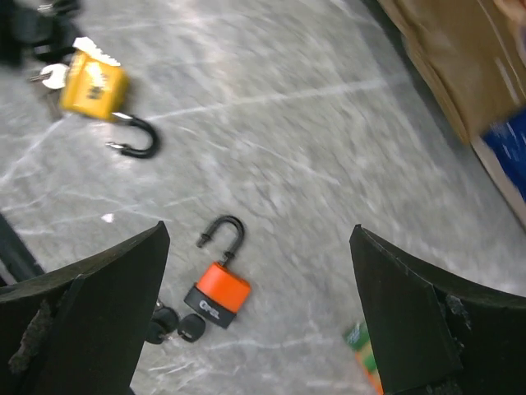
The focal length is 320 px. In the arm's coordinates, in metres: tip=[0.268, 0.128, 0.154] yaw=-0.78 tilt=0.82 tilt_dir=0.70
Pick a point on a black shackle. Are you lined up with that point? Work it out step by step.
Black shackle: at (228, 254)
Spot straight below the gripper: (250, 207)
Error right in the picture ~ -0.020 m
Error up in the picture ~ -0.042 m
Picture right, in the arm's axes = (cos(yaw), sin(yaw)) = (cos(-0.78), sin(-0.78)) = (0.711, -0.703)
Picture up, in the arm's axes = (-sin(yaw), cos(yaw)) = (0.703, 0.711)
Move = error right * picture right + error up * picture up = -0.020 * (0.711, -0.703) + (-0.042) * (0.703, 0.711) = (-0.044, -0.016) m
Goal = tip + move = (0.268, 0.128) + (-0.044, -0.016) = (0.224, 0.112) m
Distance to move = sqrt((-0.044)**2 + (-0.016)**2) = 0.047 m
Lined up (within 0.02 m)? 0.047 >= 0.02, so no
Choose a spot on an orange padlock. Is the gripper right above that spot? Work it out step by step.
Orange padlock: at (219, 294)
Spot straight below the gripper: (250, 207)
Error right in the picture ~ -0.027 m
Error up in the picture ~ -0.072 m
Picture right, in the arm's axes = (cos(yaw), sin(yaw)) = (cos(-0.78), sin(-0.78)) = (0.711, -0.703)
Picture up, in the arm's axes = (-sin(yaw), cos(yaw)) = (0.703, 0.711)
Move = error right * picture right + error up * picture up = -0.027 * (0.711, -0.703) + (-0.072) * (0.703, 0.711) = (-0.070, -0.032) m
Goal = tip + move = (0.268, 0.128) + (-0.070, -0.032) = (0.198, 0.096) m
Distance to move = sqrt((-0.070)**2 + (-0.032)**2) = 0.077 m
Lined up (within 0.02 m)? 0.077 >= 0.02, so no
